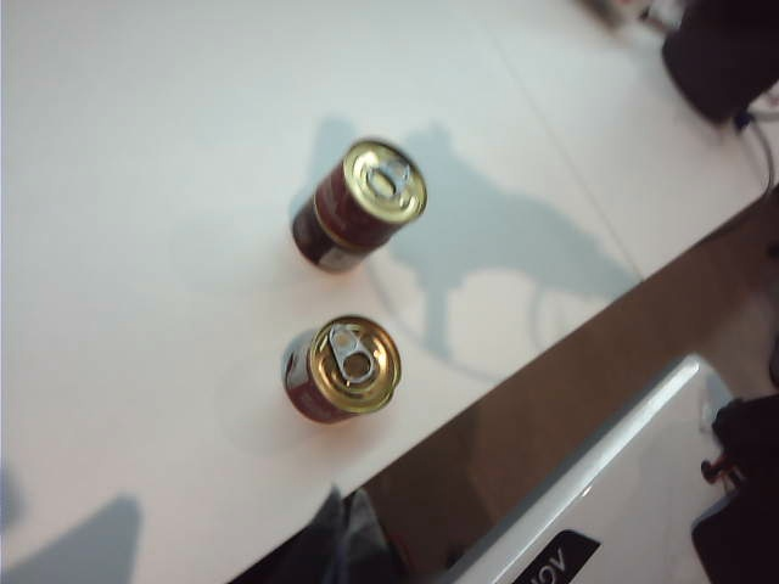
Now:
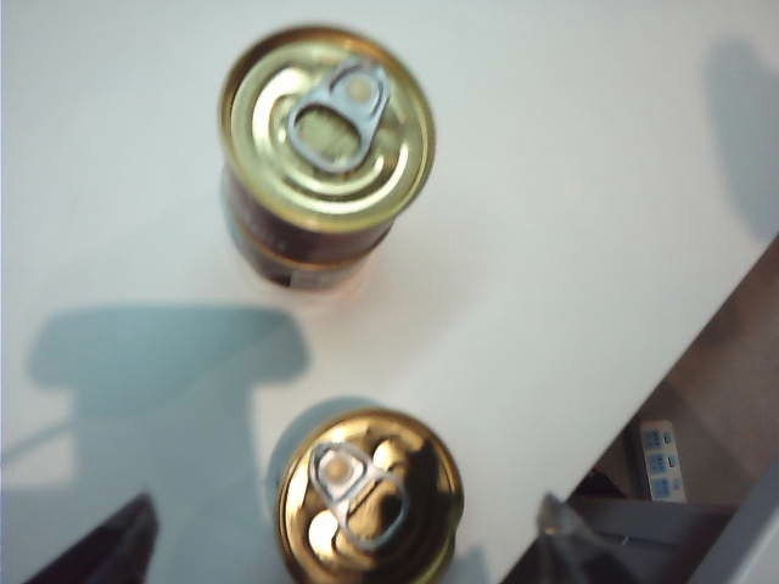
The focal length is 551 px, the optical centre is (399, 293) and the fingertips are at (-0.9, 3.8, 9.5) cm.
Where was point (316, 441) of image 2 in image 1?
[334, 324]
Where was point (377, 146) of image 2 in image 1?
[401, 194]
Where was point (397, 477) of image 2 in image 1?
[370, 355]
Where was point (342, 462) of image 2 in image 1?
[345, 338]
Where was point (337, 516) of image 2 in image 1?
[338, 362]
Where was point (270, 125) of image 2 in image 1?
[361, 172]
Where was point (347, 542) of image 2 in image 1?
[340, 376]
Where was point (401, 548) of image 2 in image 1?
[366, 388]
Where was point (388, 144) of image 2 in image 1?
[406, 195]
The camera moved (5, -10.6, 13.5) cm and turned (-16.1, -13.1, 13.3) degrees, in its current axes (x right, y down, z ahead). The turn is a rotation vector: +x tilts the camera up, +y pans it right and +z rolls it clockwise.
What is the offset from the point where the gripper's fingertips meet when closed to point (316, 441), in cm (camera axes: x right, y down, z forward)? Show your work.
Same point in image 1: (334, 324)
Lens distortion: small
Corrected for the turn = (334, 324) rotated by (16.1, 13.1, -13.3) degrees = (451, 167)
Shift in y = 167 − 441 = -274 px
Pixels from centre = 167 − 293 = -126 px
Depth = (focal length × move down − pixels from centre × move ahead) ÷ shift = (551 × (-10.6) − (-126) × 13.5) ÷ (-274) = (-5840.6 − (-1701)) ÷ (-274) = -4139.6 ÷ (-274) = 15.1 cm
Right of the camera = (x − centre x) × depth ÷ focal length = (316 − 399) × 15.1 ÷ 551 = -2.3 cm
Down from the camera = (y − centre y) × depth ÷ focal length = (441 − 293) × 15.1 ÷ 551 = 4.1 cm
From the fingertips = (right, down, depth) − fingertips = (-2.3, 4.1, 15.1) − (-0.9, 3.8, 9.5) = (-1.4, 0.3, 5.6) cm
Would the fingertips close on that exact spot? no
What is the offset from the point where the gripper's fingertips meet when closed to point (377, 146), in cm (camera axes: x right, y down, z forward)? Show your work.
Same point in image 1: (401, 194)
Lens distortion: small
Corrected for the turn = (401, 194) rotated by (16.1, 13.1, -13.3) degrees = (490, 4)
Shift in y = 4 − 146 = -142 px
Pixels from centre = 4 − 293 = -289 px
Depth = (focal length × move down − pixels from centre × move ahead) ÷ shift = (551 × (-10.6) − (-289) × 13.5) ÷ (-142) = (-5840.6 − (-3901.5)) ÷ (-142) = -1939.1 ÷ (-142) = 13.7 cm
Right of the camera = (x − centre x) × depth ÷ focal length = (377 − 399) × 13.7 ÷ 551 = -0.5 cm
Down from the camera = (y − centre y) × depth ÷ focal length = (146 − 293) × 13.7 ÷ 551 = -3.7 cm
From the fingertips = (right, down, depth) − fingertips = (-0.5, -3.7, 13.7) − (-0.9, 3.8, 9.5) = (0.4, -7.5, 4.2) cm
Would the fingertips close on that exact spot? no
